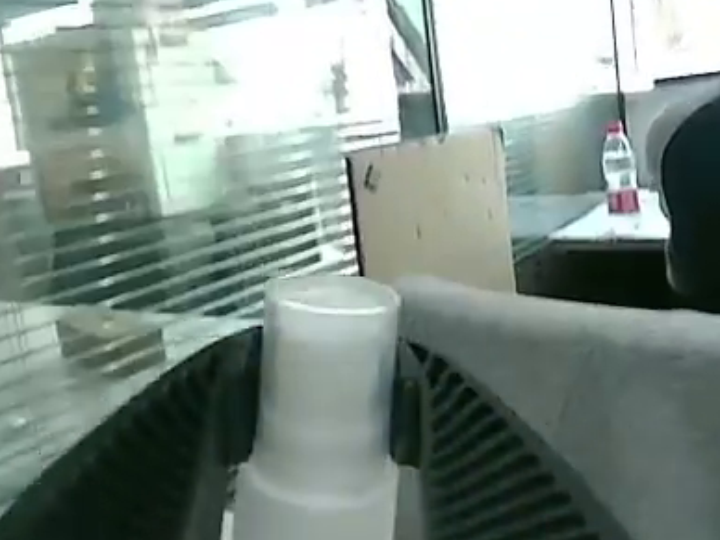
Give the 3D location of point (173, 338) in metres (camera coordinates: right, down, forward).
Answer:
(-0.207, 0.076, 0.934)

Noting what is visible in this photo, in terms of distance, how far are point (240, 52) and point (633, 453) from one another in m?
0.689

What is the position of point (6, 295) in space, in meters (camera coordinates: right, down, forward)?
(-0.324, 0.023, 0.771)

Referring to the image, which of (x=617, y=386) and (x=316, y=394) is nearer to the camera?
(x=316, y=394)

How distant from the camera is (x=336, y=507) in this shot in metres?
0.130

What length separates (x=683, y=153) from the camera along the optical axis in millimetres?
908

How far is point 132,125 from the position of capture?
0.876 metres

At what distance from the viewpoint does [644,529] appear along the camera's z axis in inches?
20.70

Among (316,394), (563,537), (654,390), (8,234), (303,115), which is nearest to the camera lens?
(563,537)

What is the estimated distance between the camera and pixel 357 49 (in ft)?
3.929

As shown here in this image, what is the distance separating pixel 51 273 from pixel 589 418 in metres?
0.530

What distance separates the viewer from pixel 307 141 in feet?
3.651

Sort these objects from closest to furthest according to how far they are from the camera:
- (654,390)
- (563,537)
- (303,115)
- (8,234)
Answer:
(563,537), (654,390), (8,234), (303,115)

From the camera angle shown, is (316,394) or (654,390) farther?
(654,390)

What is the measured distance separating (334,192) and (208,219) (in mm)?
246

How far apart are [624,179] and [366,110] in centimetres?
76.5

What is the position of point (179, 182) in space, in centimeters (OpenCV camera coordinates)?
(-20.3, -9.8, 93.2)

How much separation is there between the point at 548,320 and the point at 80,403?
0.527 meters

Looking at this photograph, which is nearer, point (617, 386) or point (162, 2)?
point (617, 386)

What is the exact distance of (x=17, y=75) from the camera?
764mm

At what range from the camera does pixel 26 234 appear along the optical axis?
30.84 inches

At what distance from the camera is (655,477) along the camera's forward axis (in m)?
0.512

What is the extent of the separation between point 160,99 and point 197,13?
117 mm
